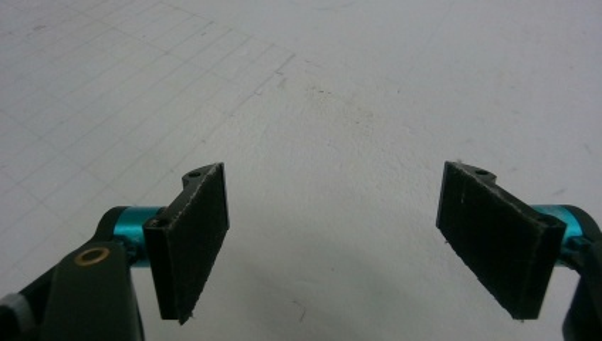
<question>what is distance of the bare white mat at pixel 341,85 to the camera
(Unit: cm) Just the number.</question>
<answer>20</answer>
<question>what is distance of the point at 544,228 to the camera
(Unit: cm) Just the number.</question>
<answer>6</answer>
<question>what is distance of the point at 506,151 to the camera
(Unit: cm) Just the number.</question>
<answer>17</answer>
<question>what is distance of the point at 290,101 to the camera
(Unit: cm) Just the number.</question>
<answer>19</answer>
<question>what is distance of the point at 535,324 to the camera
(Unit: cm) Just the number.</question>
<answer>12</answer>
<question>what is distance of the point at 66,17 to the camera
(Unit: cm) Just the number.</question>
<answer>24</answer>
